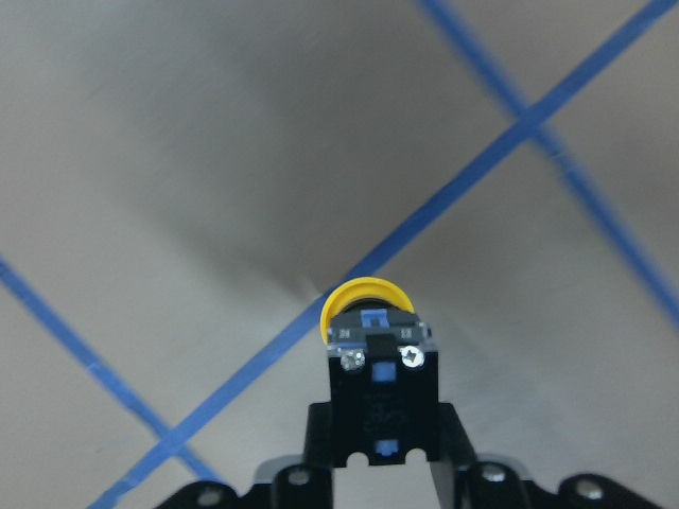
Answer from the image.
[request] Guess how far point (x=39, y=33) is from the lens. I need it in mm. Return JSON.
[reply] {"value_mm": 234}
[request] From this vantage point, how far off is point (x=646, y=386) in mm? Return JSON.
[reply] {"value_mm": 270}
[request] I'd like the distance from the camera to point (x=99, y=266). I need it in mm. Return JSON.
[reply] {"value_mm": 254}
